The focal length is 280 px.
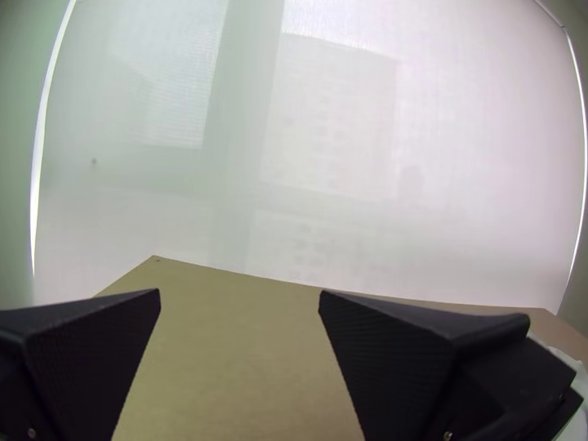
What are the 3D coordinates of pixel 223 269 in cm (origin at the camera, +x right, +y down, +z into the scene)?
(-14.7, 10.3, 57.6)

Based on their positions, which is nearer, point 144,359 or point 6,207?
point 144,359

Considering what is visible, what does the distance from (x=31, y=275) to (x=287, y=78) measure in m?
0.864

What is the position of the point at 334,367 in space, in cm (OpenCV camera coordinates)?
(5.6, 17.8, 31.2)

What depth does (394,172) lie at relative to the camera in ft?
1.932

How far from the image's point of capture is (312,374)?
11.51 inches

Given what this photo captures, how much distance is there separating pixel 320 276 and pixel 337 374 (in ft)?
0.995

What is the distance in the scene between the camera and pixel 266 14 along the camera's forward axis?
0.500 meters

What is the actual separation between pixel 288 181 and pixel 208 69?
0.292m

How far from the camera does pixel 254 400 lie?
231 mm

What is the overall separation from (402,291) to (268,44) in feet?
2.043

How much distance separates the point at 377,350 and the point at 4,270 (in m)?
1.035

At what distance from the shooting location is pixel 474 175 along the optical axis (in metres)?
0.608

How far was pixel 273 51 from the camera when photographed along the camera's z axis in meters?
0.519

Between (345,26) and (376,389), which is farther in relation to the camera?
(345,26)

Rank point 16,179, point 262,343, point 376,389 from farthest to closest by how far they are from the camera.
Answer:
point 16,179 > point 262,343 > point 376,389

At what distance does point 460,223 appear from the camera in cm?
62.1

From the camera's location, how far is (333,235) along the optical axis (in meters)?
0.592

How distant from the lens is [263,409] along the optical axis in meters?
0.222

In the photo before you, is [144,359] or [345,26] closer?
[144,359]

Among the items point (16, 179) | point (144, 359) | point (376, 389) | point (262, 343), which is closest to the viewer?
point (376, 389)

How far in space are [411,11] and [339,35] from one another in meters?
0.236

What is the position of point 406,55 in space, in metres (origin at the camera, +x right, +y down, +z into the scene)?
(0.282, -0.379, 0.544)
